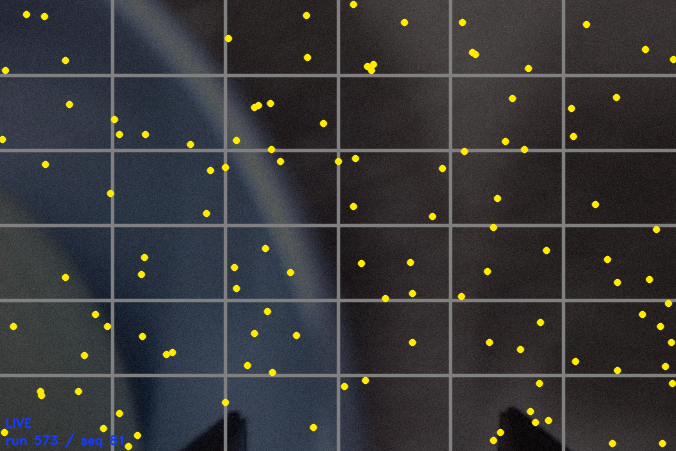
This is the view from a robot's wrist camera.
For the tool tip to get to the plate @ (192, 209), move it 0.037 m to the left, 0.019 m up and 0.052 m forward.
